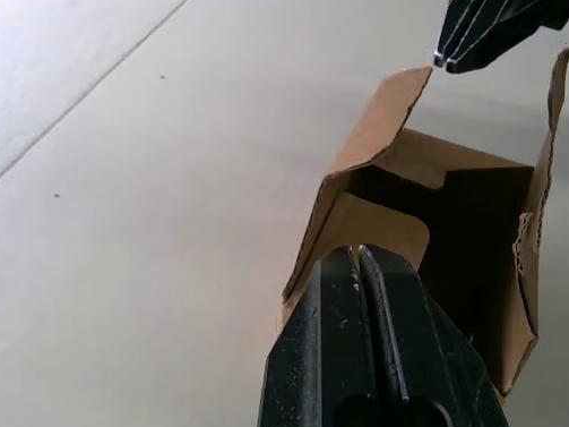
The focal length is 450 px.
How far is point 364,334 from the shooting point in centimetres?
6.4

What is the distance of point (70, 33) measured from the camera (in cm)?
32.4

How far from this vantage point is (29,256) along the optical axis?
207 millimetres

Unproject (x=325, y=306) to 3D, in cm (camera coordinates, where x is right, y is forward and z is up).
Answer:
(0.6, 6.8, -1.4)

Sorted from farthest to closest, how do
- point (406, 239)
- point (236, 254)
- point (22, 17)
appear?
point (22, 17) > point (236, 254) > point (406, 239)

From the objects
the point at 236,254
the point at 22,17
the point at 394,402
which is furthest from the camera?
the point at 22,17

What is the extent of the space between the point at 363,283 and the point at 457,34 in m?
0.106

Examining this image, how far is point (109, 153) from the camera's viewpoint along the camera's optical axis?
0.253m

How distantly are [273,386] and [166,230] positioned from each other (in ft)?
0.565

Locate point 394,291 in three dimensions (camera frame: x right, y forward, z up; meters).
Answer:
(0.017, 0.070, -0.012)

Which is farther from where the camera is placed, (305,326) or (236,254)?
(236,254)

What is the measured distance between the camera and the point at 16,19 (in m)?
0.329

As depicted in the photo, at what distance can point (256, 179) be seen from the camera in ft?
0.813

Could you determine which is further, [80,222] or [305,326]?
[80,222]

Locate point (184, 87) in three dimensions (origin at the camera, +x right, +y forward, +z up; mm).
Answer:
(-64, 296, 82)

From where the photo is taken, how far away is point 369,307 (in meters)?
0.071

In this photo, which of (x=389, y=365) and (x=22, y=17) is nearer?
(x=389, y=365)

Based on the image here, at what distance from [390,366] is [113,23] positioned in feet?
1.150

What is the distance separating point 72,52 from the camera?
31.0 cm

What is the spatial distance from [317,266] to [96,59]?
0.287 m

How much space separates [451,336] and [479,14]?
0.118 meters

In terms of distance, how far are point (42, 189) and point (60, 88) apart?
0.085 meters

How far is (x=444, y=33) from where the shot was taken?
15.0 cm
